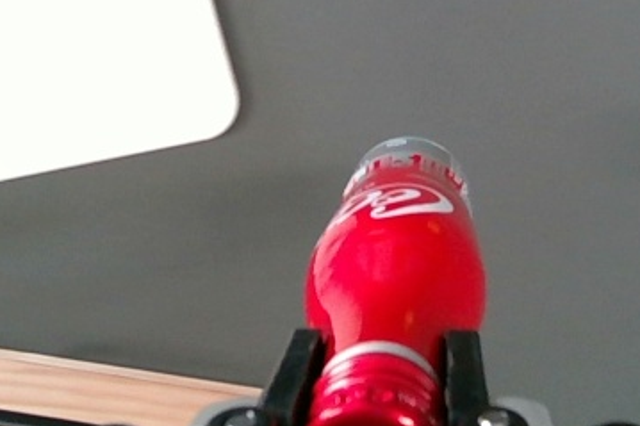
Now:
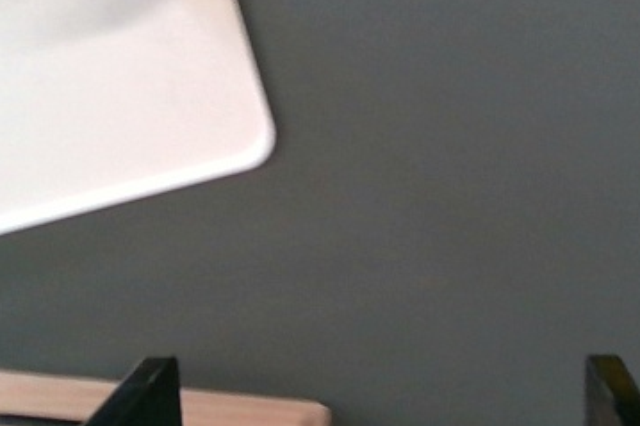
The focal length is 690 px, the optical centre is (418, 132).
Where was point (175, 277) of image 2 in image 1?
[129, 249]
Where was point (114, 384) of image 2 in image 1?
[61, 361]
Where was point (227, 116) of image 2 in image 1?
[189, 77]
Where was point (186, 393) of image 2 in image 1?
[138, 371]
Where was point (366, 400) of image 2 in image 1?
hidden
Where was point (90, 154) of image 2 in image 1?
[35, 110]
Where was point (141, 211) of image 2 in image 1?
[92, 176]
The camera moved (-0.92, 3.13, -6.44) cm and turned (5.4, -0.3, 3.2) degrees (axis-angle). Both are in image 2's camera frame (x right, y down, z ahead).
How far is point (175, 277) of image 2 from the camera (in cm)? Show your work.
In image 1: (129, 249)
Lens distortion: small
Without the rotation = (129, 249) rotated by (-5.4, 0.3, -3.2) degrees = (136, 333)
Shift in y = 333 - 277 = 56 px
Pixels from centre = 333 - 132 = 201 px
Depth = (focal length · move down - pixels from centre · move ahead) / shift = (690 · 3.13 - 201 · (-6.44)) / 56 = (2159.7 - (-1294.44)) / 56 = 3454.14 / 56 = 61.7 cm
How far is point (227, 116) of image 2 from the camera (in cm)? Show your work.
In image 1: (189, 77)
Lens distortion: small
Without the rotation = (189, 77) rotated by (-5.4, 0.3, -3.2) degrees = (193, 155)
Shift in y = 155 - 116 = 39 px
Pixels from centre = 155 - 132 = 23 px
Depth = (focal length · move down - pixels from centre · move ahead) / shift = (690 · 3.13 - 23 · (-6.44)) / 39 = (2159.7 - (-148.12)) / 39 = 2307.82 / 39 = 59.2 cm
